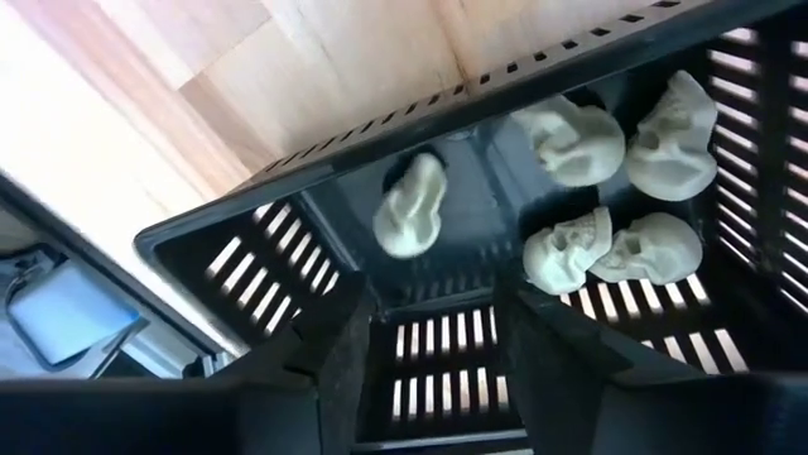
gripper-frame offset to the black tray at (x=254, y=240) in centimeters? -> 5.6 centimeters left, 0.6 centimeters up, 2.1 centimeters forward
